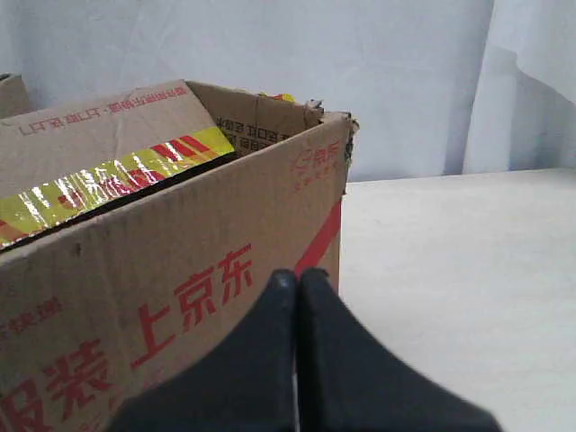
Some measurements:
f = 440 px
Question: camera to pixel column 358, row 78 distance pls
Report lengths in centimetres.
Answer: 67.7 cm

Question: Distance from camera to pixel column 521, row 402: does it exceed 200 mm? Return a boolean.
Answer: true

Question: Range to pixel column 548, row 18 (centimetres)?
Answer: 64.6 cm

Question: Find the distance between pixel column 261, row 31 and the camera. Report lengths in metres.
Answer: 0.628 m

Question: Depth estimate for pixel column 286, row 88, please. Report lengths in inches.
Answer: 26.4 in

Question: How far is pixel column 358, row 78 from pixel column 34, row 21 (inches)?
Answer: 17.8 in

